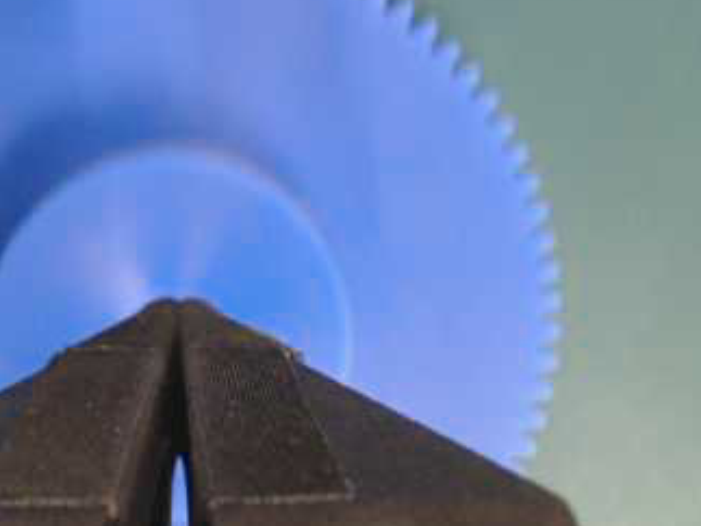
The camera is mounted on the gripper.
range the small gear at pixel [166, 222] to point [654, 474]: 9.9 centimetres.
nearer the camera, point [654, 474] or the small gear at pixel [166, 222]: The small gear at pixel [166, 222].
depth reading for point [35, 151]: 21.0 centimetres.
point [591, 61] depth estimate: 23.2 centimetres.
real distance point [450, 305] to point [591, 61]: 4.8 centimetres.
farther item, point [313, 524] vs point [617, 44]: Point [617, 44].
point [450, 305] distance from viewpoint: 22.1 centimetres.
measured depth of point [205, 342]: 14.1 centimetres.
